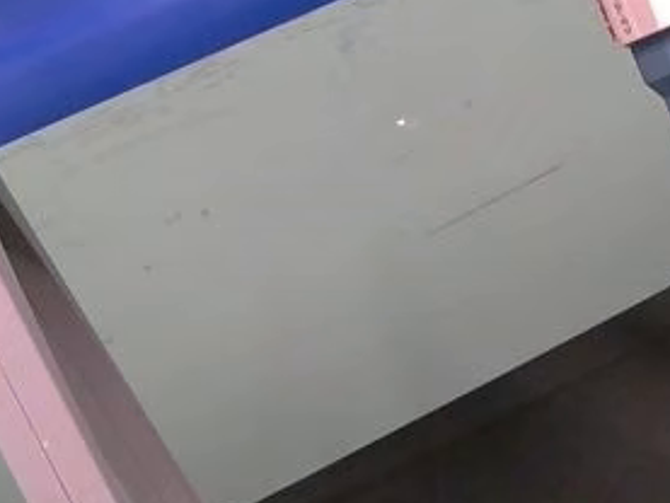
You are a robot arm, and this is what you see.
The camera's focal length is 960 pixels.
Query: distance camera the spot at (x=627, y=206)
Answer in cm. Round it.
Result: It's 72 centimeters away.
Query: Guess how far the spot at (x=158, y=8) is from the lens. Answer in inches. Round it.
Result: Somewhere near 11 inches.
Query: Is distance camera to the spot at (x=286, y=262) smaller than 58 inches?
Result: Yes.
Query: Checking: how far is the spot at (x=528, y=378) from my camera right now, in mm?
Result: Depth: 420 millimeters.
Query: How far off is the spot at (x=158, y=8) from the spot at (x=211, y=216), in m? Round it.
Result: About 0.41 meters, straight-line.
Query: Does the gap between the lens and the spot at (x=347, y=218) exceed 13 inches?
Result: Yes.
